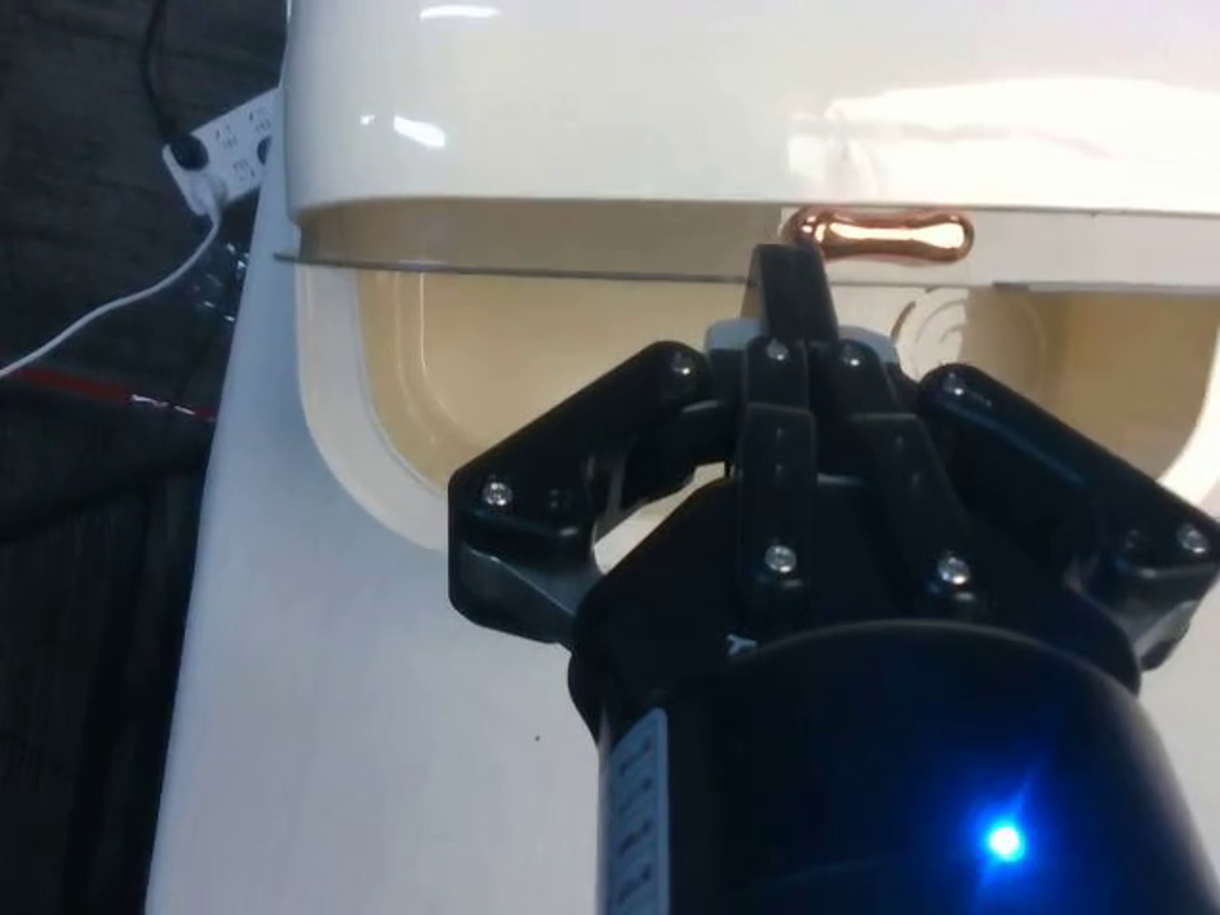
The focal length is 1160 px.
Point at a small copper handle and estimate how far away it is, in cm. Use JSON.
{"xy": [883, 237], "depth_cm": 28.0}
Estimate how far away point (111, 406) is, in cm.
133.5
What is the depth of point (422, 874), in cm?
59.9
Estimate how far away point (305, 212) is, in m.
0.304
